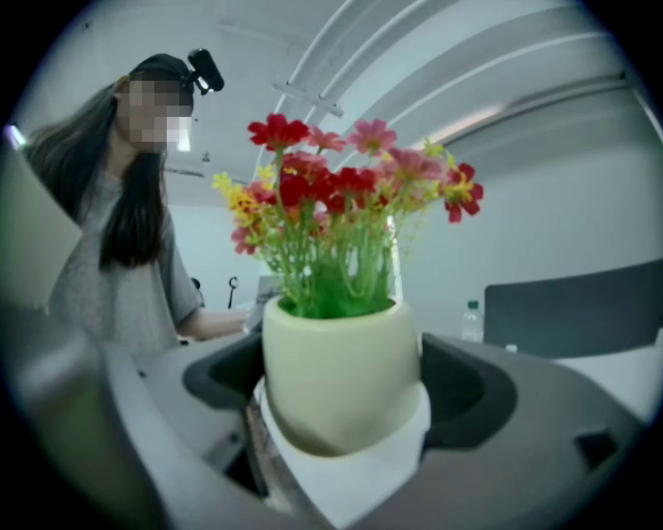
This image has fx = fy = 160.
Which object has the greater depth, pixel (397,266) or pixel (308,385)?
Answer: Pixel (397,266) is further away.
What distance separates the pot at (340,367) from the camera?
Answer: Its depth is about 5.8 centimetres.
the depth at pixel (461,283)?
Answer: I'd estimate 69.4 centimetres.
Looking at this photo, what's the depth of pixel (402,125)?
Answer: I'd estimate 70.2 centimetres.
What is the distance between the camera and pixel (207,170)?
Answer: I'd estimate 263.3 centimetres.
